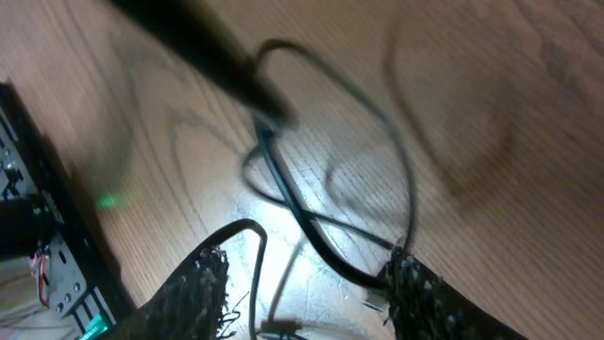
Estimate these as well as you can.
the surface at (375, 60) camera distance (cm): 20.9
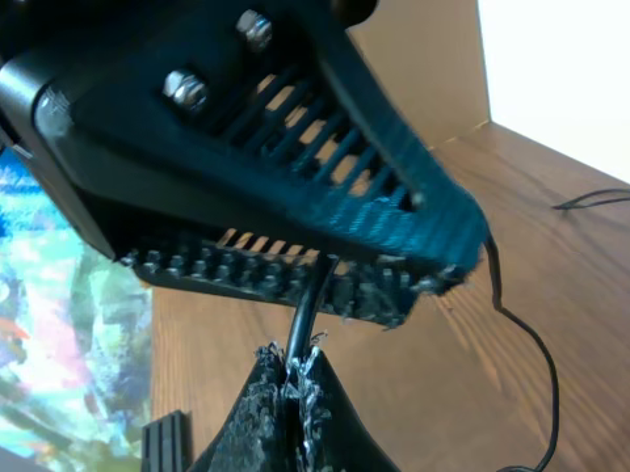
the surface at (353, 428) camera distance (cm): 6.2
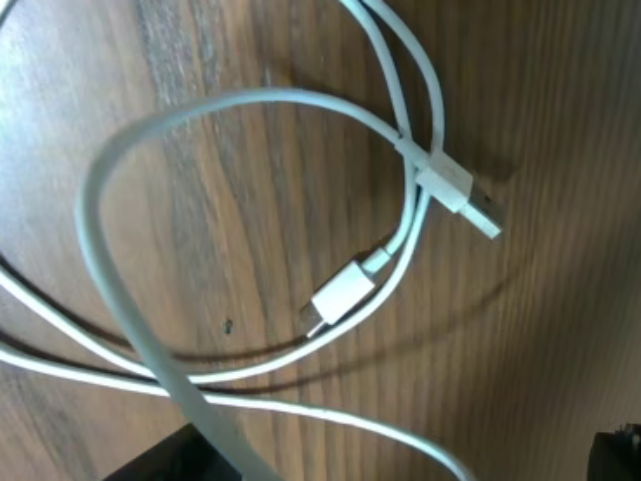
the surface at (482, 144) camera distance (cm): 15.1
